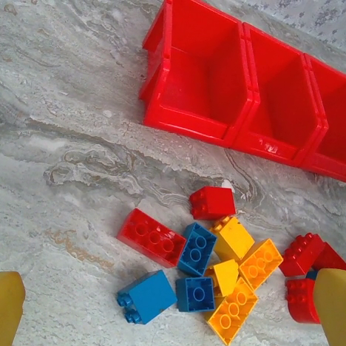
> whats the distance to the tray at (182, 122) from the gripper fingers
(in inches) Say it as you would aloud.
eleven inches
